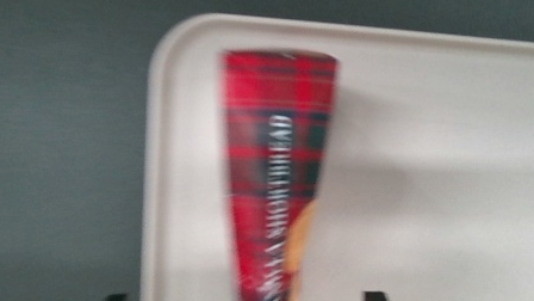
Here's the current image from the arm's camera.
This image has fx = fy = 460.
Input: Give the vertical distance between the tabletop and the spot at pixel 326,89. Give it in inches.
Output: 4.5
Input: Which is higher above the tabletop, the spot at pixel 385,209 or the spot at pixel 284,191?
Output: spot at pixel 284,191
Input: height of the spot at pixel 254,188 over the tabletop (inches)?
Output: 4.6
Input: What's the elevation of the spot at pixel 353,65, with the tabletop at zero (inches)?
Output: 0.0
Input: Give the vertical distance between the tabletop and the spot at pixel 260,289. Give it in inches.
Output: 4.6
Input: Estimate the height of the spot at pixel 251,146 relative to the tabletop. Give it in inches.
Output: 4.6
